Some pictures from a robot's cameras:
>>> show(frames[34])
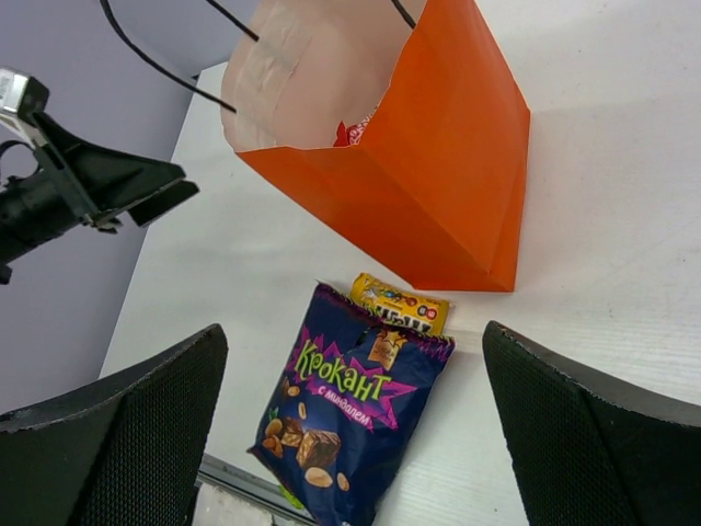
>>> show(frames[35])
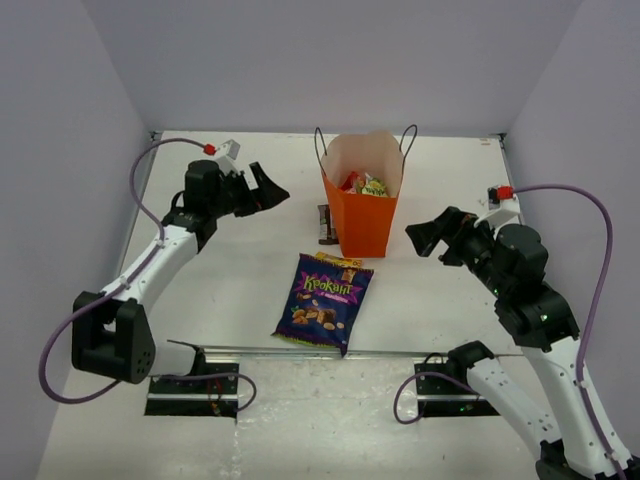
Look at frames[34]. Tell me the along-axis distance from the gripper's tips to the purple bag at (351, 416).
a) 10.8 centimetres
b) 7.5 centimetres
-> b)
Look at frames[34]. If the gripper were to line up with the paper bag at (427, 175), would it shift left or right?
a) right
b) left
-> a)
